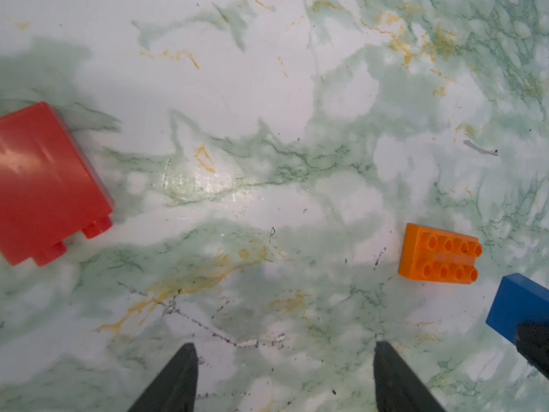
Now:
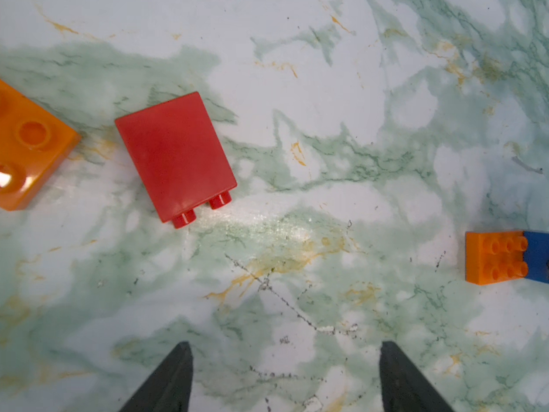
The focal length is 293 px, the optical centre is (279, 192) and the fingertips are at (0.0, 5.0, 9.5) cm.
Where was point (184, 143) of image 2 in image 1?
[31, 166]
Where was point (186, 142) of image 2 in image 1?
[35, 166]
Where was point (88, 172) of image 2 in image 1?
out of view
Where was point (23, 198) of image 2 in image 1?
out of view
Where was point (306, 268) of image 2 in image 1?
[221, 284]
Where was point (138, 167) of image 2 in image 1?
out of view
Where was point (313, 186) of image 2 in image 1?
[226, 194]
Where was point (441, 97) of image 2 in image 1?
[383, 80]
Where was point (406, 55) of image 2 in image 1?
[341, 32]
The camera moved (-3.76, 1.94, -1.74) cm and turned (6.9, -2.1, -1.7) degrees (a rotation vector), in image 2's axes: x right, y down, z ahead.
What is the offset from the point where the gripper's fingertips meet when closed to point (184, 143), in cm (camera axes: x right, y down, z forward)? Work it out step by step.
In image 1: (31, 166)
Lens distortion: small
Without the rotation = (31, 166) rotated by (-6.9, 2.1, 1.7) degrees = (50, 195)
Disparity in x = 50 - 184 = -134 px
Pixels from centre = 50 - 279 = -229 px
Depth = (focal length * move right - pixels from centre * move ahead) / disparity = (293 * (-3.76) - (-229) * (-1.74)) / (-134) = (-1101.68 - 398.46) / (-134) = -1500.14 / (-134) = 11.2 cm
Right of the camera = (x - centre x) * depth / focal length = (184 - 279) * 11.2 / 293 = -3.6 cm
Down from the camera = (y - centre y) * depth / focal length = (143 - 192) * 11.2 / 293 = -1.9 cm
Offset = (right, down, depth) - fingertips = (-3.6, -1.9, 11.2) - (0.0, 5.0, 9.5) = (-3.6, -6.9, 1.7) cm
Would the fingertips close on that exact spot? no
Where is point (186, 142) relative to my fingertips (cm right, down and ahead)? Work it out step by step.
In image 1: (35, 166)
Lens distortion: small
Without the rotation = (35, 166) rotated by (-6.9, 2.1, 1.7) degrees = (54, 195)
Disparity in x = 54 - 186 = -132 px
Pixels from centre = 54 - 279 = -225 px
Depth = (focal length * move right - pixels from centre * move ahead) / disparity = (293 * (-3.76) - (-225) * (-1.74)) / (-132) = (-1101.68 - 391.5) / (-132) = -1493.18 / (-132) = 11.3 cm
Right of the camera = (x - centre x) * depth / focal length = (186 - 279) * 11.3 / 293 = -3.6 cm
Down from the camera = (y - centre y) * depth / focal length = (142 - 192) * 11.3 / 293 = -1.9 cm
Offset = (right, down, depth) - fingertips = (-3.6, -1.9, 11.3) - (0.0, 5.0, 9.5) = (-3.6, -6.9, 1.8) cm
Would the fingertips close on that exact spot? no
